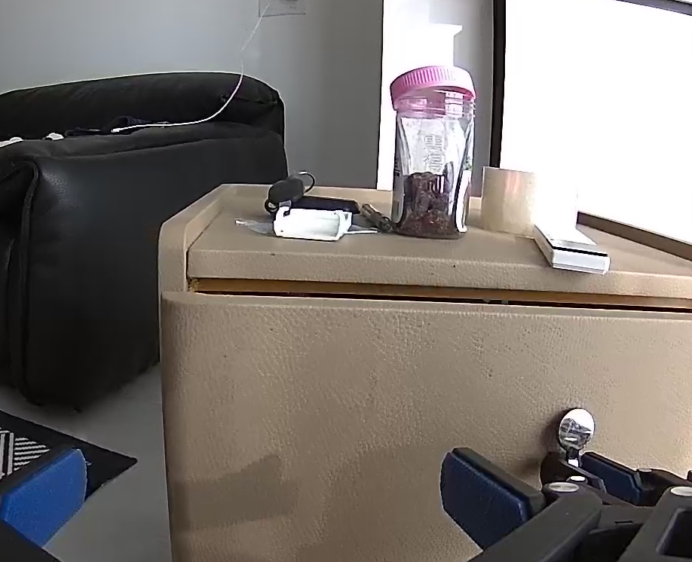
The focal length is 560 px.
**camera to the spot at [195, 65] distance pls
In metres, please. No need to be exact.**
1.83 m

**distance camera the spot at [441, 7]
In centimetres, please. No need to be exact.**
115 cm

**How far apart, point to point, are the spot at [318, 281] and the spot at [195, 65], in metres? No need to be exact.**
1.78 m

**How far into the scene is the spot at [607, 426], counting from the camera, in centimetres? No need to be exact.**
27 cm

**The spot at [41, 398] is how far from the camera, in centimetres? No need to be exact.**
87 cm

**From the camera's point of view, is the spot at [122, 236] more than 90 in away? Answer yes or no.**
no

